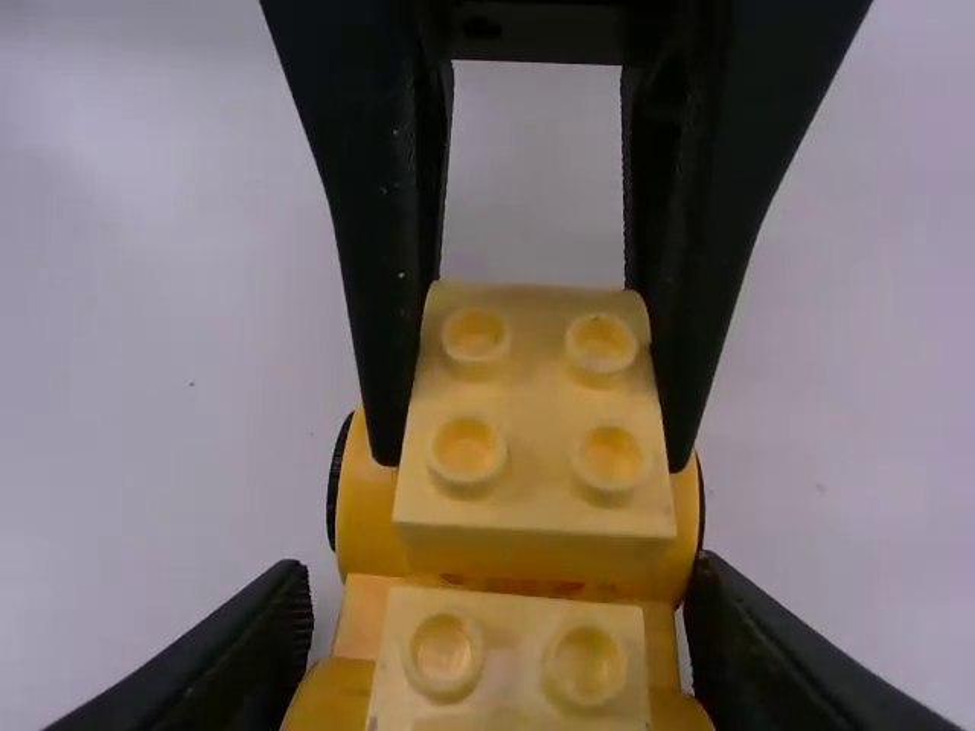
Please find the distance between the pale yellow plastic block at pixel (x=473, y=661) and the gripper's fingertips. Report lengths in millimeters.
Close to 30 mm.

